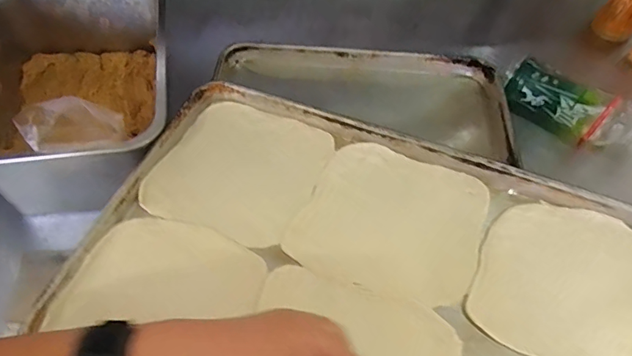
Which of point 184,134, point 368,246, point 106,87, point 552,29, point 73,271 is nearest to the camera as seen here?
point 73,271

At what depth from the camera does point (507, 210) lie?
549mm

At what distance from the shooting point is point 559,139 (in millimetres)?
761

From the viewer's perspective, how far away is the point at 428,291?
48.2 centimetres

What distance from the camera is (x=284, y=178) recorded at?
1.793ft

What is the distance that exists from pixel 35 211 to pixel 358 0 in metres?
0.720

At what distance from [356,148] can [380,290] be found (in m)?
0.187

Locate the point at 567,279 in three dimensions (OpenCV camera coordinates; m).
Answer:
(0.252, 0.104, 0.498)

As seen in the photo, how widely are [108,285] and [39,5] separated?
48.5 cm

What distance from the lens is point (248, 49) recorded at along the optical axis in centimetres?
71.8

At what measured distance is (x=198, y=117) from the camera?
59.6cm

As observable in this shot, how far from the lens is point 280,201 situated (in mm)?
528

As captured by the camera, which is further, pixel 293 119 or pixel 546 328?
pixel 293 119

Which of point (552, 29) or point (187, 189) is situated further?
point (552, 29)

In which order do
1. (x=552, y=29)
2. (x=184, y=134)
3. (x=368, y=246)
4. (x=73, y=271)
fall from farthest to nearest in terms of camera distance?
(x=552, y=29) → (x=184, y=134) → (x=368, y=246) → (x=73, y=271)

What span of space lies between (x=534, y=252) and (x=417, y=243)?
0.392 feet

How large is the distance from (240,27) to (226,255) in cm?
54.5

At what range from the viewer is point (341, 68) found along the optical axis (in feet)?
2.348

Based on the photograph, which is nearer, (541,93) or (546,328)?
(546,328)

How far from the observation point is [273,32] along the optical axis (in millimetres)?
922

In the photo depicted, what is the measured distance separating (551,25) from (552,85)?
453 mm

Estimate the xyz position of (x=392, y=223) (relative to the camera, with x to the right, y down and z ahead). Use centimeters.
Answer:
(8.4, 5.2, 53.1)

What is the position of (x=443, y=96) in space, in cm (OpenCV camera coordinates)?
(18.0, -11.5, 70.4)
